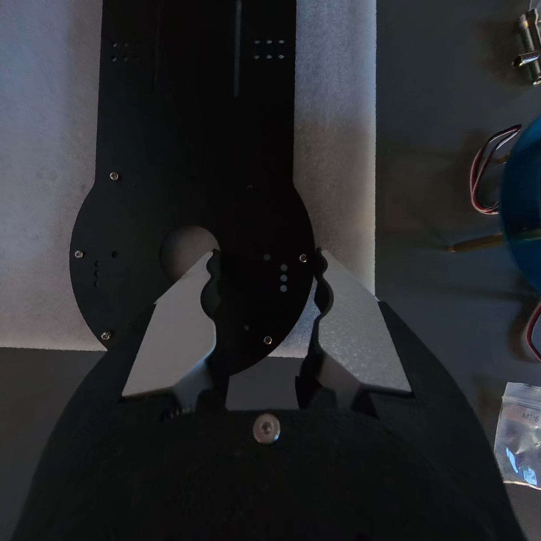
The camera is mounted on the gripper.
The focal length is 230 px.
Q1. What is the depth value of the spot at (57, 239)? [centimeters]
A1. 16.0

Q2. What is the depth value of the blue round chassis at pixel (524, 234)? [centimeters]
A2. 10.3

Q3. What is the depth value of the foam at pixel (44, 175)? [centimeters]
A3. 16.2

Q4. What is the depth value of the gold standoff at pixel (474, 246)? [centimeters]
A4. 13.5

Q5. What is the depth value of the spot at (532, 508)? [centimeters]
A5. 14.5

